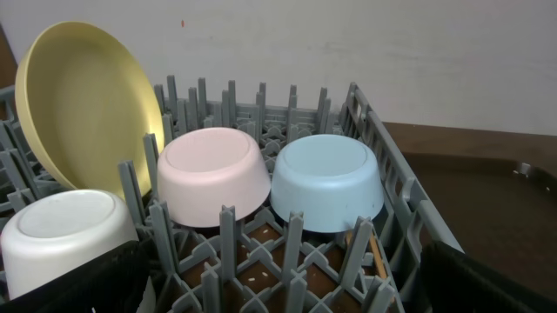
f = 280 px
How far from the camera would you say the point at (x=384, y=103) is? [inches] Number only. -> 23.6
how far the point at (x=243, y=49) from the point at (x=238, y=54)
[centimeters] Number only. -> 1.2
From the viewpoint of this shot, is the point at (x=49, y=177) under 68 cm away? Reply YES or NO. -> YES
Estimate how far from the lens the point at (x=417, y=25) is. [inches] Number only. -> 20.6
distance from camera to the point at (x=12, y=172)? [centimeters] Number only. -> 26.1
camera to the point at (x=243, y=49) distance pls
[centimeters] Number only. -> 55.1
